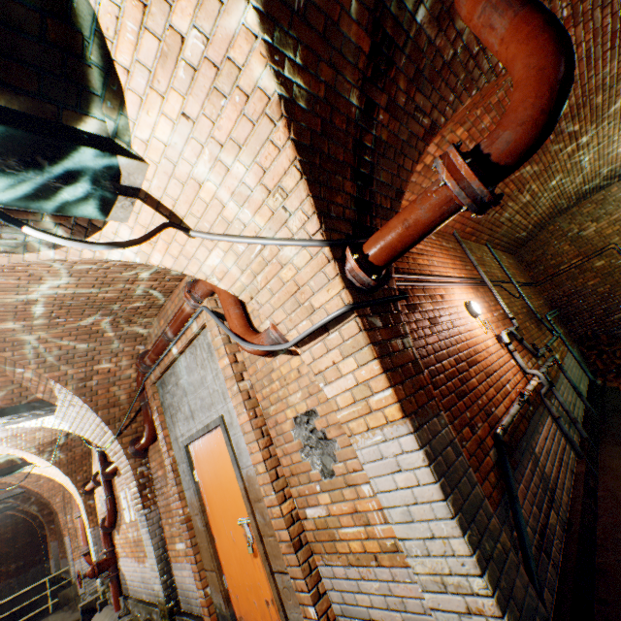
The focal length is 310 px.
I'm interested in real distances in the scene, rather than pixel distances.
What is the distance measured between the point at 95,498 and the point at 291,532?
28.6 feet

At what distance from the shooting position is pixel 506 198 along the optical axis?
6008 mm

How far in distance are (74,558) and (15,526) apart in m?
10.5

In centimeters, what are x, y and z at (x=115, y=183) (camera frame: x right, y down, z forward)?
(-125, -82, 200)

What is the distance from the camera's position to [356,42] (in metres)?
1.86

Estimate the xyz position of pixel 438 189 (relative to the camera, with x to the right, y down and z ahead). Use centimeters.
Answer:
(66, -63, 161)

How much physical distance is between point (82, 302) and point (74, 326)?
62cm

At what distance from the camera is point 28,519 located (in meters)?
17.5

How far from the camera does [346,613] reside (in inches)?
97.7

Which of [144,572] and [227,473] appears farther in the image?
[144,572]

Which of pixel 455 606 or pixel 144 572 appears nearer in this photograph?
pixel 455 606

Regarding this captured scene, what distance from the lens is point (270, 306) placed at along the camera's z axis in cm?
232

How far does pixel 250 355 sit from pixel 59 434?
767 cm

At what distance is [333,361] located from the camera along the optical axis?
6.88ft

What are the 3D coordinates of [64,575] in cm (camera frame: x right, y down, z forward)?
(-1077, 1162, 1359)

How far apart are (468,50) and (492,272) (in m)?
4.96

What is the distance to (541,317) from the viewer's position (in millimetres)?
7574

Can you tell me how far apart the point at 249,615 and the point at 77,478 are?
7.57 m

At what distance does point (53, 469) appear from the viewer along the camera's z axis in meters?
8.19

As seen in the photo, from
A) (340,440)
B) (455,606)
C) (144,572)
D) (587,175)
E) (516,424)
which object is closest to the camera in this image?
(455,606)

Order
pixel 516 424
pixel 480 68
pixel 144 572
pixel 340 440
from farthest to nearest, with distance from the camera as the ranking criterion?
1. pixel 144 572
2. pixel 516 424
3. pixel 480 68
4. pixel 340 440

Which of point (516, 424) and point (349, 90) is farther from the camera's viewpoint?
point (516, 424)

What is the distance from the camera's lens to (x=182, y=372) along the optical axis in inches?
161
